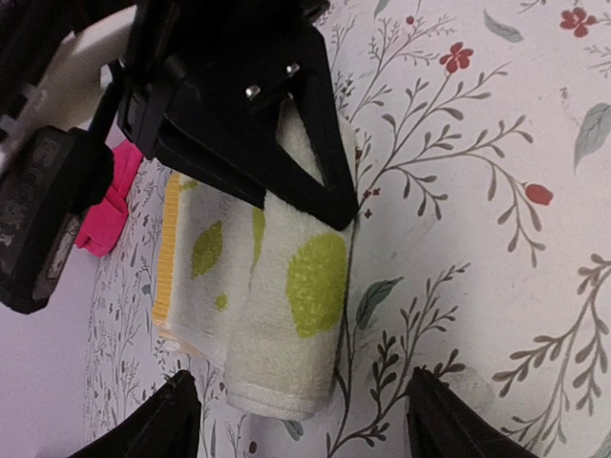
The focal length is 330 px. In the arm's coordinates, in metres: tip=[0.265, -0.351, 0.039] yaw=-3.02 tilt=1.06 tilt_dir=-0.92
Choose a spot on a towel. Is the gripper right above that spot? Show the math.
Towel: pixel (251, 288)
Where the gripper would land: (325, 386)
Gap right in the picture ≈ -0.020 m
Gap up in the picture ≈ 0.035 m
Picture right, in the arm's axes = (cos(yaw), sin(yaw)) = (cos(-3.02), sin(-3.02)) = (-0.993, -0.121)
Picture up, in the arm's axes = (-sin(yaw), cos(yaw)) = (0.121, -0.993)
Move = gap right × picture right + gap up × picture up = -0.020 × (-0.993, -0.121) + 0.035 × (0.121, -0.993) = (0.024, -0.032) m
Goal = tip + move = (0.265, -0.351) + (0.024, -0.032) = (0.289, -0.383) m
Distance to move = √(0.024² + (-0.032)²) = 0.040 m
Lined up (within 0.02 m)? 0.040 ≥ 0.02, so no
